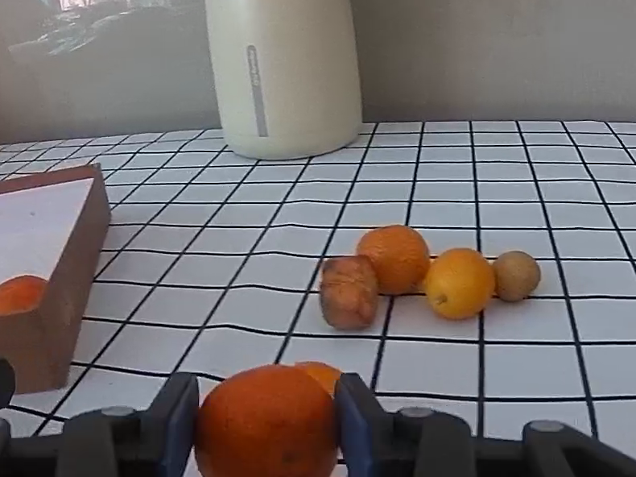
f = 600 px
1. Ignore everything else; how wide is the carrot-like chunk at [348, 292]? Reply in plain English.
2.9 centimeters
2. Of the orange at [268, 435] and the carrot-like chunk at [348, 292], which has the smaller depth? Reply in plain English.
The orange, I think.
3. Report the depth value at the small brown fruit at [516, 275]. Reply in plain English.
About 28.3 centimeters from the camera.
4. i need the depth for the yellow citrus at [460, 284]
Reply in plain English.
That's 27.5 centimeters.
